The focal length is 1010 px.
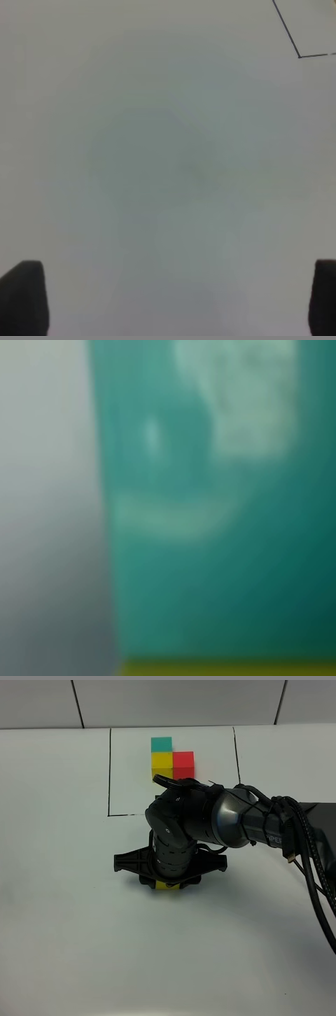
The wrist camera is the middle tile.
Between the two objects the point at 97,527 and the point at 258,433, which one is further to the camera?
the point at 97,527

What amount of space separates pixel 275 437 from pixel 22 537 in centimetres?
5.2

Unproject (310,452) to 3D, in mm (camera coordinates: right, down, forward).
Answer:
(11, -5, 82)

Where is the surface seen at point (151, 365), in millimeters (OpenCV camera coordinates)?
(-1, -11, 82)

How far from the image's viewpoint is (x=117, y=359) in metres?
0.083

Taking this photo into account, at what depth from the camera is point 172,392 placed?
8.3 cm

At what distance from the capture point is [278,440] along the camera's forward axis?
82 mm

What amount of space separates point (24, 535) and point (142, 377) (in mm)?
48

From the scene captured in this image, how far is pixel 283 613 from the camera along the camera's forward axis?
3.41 inches

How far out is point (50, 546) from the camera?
0.126 metres

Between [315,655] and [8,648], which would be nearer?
[315,655]

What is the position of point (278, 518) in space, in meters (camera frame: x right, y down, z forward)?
(0.009, 0.001, 0.084)

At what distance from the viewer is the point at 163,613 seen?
0.089 meters

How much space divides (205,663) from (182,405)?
2.3 cm

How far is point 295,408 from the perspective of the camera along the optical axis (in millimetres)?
81

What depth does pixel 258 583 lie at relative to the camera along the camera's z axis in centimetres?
8.6

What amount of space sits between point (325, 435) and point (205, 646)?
0.022 m

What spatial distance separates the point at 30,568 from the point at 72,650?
11 millimetres

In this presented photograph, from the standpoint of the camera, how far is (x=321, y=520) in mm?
83

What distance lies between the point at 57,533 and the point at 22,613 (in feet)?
0.038
